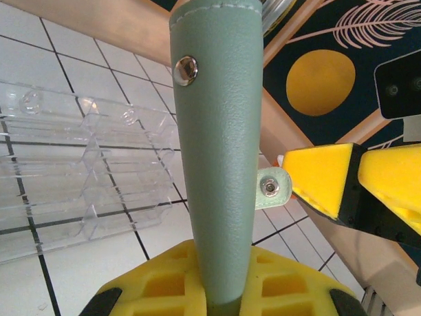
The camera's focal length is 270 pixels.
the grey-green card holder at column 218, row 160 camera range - 2.3 in
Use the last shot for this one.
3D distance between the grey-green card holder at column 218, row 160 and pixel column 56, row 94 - 15.4 in
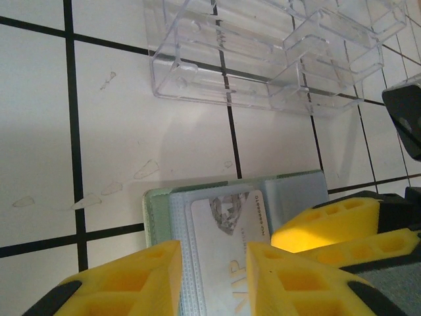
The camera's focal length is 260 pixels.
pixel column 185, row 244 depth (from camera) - 5.2 in
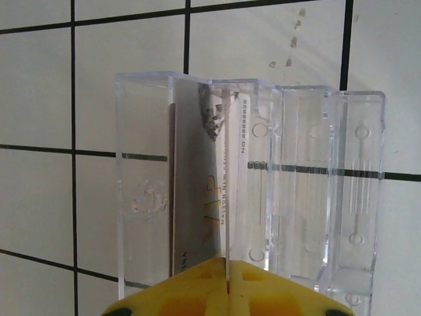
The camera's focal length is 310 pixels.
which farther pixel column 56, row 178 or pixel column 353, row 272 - pixel column 56, row 178
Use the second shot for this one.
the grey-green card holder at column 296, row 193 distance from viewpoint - 7.6 in
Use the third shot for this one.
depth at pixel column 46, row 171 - 10.5 in
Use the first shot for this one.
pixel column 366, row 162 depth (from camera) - 4.8 in
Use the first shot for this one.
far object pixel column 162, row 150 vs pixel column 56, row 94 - pixel column 162, row 150
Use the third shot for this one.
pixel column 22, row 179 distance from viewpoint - 11.0 in
